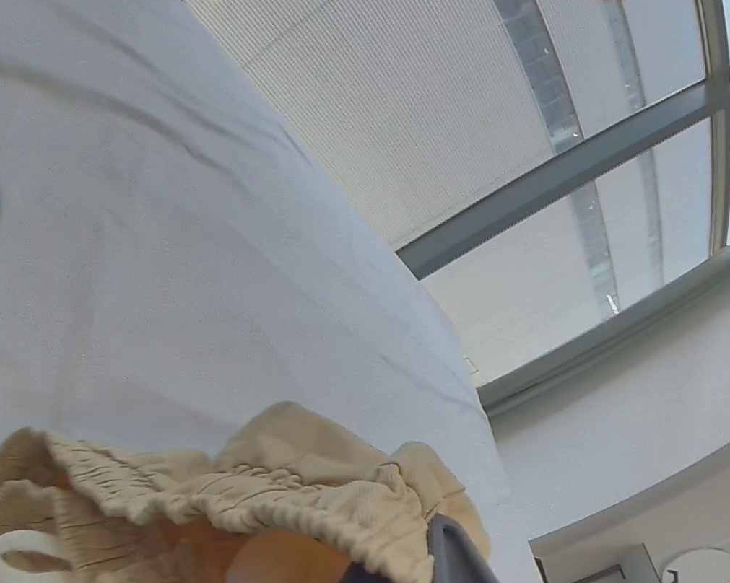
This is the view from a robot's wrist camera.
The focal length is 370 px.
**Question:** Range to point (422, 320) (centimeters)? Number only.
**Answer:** 119.9

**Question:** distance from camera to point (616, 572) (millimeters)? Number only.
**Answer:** 1495

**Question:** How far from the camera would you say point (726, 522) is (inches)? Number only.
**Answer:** 52.9

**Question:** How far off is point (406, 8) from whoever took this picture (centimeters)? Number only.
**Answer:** 99.0

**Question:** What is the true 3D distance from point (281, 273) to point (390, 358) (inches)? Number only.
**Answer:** 12.2

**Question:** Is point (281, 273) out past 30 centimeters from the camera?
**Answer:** Yes

